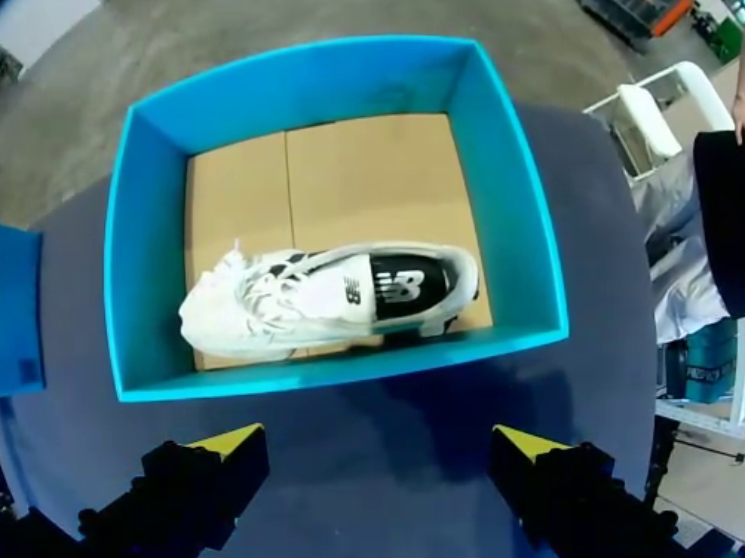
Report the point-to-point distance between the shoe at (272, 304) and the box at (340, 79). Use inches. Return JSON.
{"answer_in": 9.7}

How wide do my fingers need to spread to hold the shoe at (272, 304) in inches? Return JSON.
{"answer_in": 2.8}

